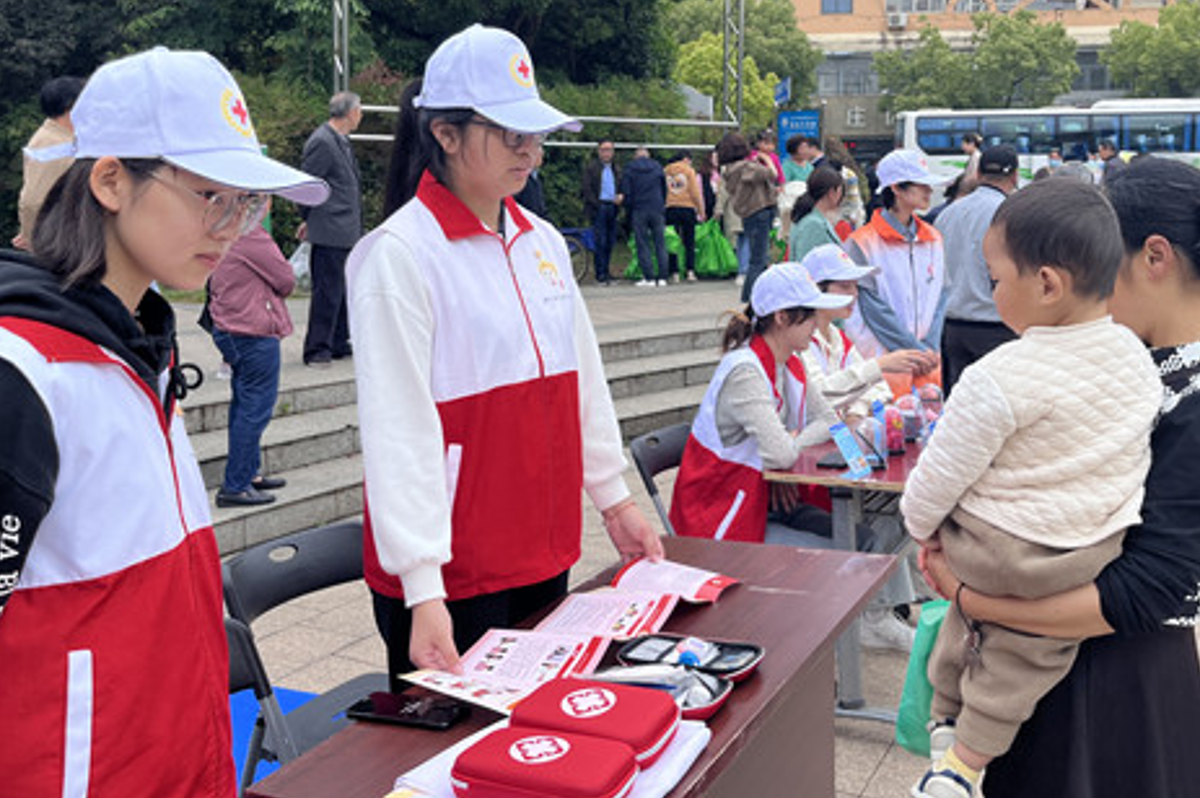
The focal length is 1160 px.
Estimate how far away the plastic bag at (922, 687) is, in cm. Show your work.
Edges: (930, 600), (910, 753)
True size ≈ 27.9 cm
Size in the image = √((930 − 910)² + (753 − 600)²) = 154 px
Distance from the camera = focal length × true size / size in the image = 1160 × 27.9 / 154 = 210.2 cm
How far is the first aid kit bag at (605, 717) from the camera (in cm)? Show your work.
Edges: (532, 690), (674, 736)
True size ≈ 19.1 cm
Size in the image = √((674 − 532)² + (736 − 690)²) = 149 px
Distance from the camera = focal length × true size / size in the image = 1160 × 19.1 / 149 = 148.7 cm
